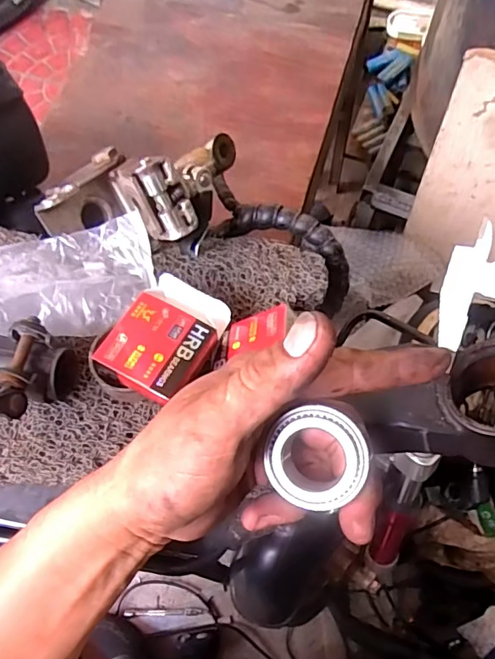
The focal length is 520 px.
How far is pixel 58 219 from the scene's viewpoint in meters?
0.381

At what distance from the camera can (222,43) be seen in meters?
0.761

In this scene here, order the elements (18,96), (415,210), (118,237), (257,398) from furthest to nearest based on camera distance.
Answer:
(415,210) → (18,96) → (118,237) → (257,398)

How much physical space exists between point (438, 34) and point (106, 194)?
60.7 centimetres

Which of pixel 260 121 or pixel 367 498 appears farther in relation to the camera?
pixel 260 121

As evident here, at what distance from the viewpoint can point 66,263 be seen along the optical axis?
37.7 cm

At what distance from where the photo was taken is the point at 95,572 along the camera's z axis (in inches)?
9.58

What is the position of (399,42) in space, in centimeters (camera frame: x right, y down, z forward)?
(31.2, -56.8, 118.1)

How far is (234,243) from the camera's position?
0.422 metres

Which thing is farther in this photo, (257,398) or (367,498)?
(367,498)

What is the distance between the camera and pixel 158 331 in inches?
12.80

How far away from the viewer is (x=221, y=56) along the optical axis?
750 mm

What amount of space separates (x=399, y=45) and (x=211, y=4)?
54.5 cm

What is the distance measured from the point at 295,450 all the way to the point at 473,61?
53.5 centimetres

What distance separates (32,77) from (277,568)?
1293 mm

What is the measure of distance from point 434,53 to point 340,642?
0.880 m

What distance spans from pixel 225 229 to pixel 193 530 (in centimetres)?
26.6

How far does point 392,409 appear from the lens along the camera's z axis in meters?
0.262

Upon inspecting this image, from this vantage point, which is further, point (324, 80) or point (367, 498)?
point (324, 80)

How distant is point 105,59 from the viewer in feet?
2.475

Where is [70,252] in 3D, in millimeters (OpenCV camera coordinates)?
(-123, -49, 380)

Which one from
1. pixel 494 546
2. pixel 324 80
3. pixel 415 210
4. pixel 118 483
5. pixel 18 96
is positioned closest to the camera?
pixel 118 483

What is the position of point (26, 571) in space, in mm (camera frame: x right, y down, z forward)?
(-109, 119, 239)
